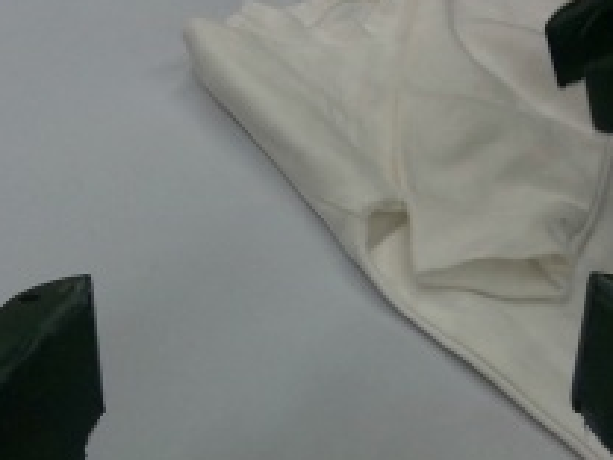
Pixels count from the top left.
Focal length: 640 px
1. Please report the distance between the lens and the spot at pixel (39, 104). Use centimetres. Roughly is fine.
approx. 29 centimetres
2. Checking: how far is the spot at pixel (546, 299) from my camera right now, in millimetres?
approx. 236 millimetres
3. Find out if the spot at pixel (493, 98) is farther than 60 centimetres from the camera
no
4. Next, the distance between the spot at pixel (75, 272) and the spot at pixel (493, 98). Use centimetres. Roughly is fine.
approx. 21 centimetres
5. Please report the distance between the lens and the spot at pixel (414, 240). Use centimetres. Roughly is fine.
approx. 25 centimetres
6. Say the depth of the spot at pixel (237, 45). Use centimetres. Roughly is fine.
approx. 29 centimetres
